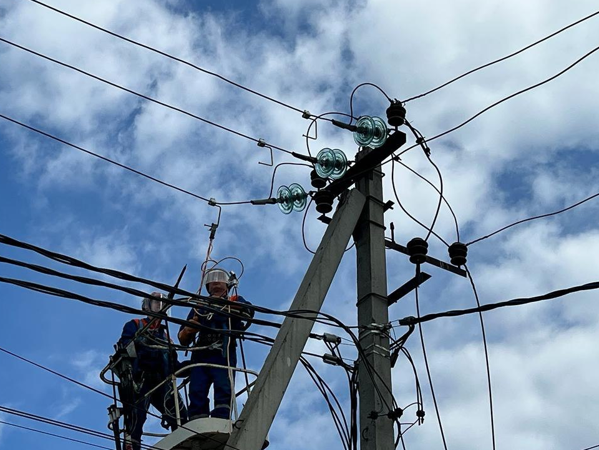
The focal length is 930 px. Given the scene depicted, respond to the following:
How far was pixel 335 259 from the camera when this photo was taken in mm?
9023

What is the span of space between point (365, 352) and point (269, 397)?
1.12 m

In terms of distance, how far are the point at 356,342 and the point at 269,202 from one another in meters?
2.48

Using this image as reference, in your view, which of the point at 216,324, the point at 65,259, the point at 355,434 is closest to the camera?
the point at 65,259

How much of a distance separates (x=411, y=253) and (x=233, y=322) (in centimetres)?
236

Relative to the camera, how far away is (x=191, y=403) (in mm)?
10539

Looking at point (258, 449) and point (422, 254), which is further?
point (422, 254)

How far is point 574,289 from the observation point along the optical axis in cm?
783

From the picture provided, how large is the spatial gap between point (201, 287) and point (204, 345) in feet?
2.69

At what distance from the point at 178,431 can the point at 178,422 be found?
0.33 feet

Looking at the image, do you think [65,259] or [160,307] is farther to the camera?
[160,307]

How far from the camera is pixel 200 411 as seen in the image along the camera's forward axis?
10508 mm

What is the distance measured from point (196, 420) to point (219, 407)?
438 millimetres

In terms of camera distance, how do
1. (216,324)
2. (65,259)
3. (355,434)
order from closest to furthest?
(65,259) < (355,434) < (216,324)

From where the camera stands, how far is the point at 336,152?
32.2ft

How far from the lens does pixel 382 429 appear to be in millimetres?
8336

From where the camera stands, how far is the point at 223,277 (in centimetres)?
1120

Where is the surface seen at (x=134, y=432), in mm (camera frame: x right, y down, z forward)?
(-1988, 2499, 11148)

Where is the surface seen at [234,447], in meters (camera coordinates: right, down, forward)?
(-0.55, 1.86, 7.75)

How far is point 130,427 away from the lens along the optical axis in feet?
36.5

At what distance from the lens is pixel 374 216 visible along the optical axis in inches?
369

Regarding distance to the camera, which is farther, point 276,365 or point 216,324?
point 216,324

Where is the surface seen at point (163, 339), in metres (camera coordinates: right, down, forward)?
(-1.64, 1.38, 11.13)
